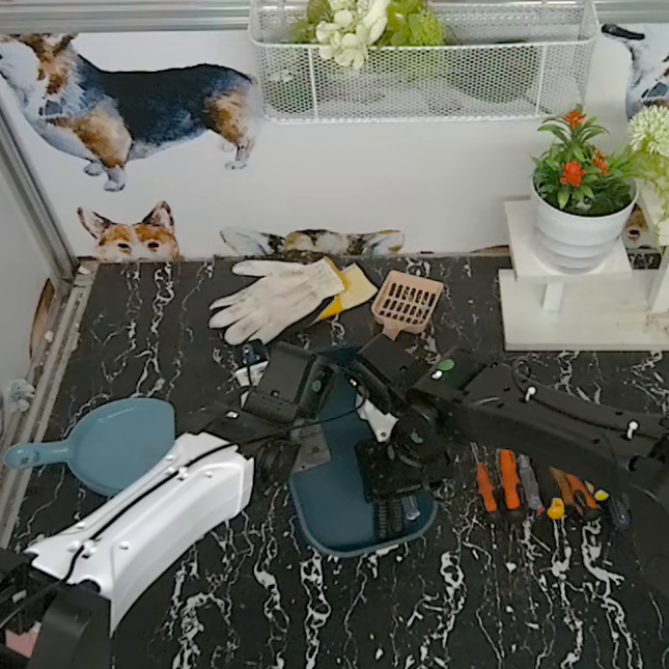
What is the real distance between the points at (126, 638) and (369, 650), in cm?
27.8
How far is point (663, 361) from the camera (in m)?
1.113
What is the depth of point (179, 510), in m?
0.540
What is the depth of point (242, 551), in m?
0.928
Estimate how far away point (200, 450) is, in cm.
59.7
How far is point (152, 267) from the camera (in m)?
1.243
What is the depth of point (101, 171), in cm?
114.4
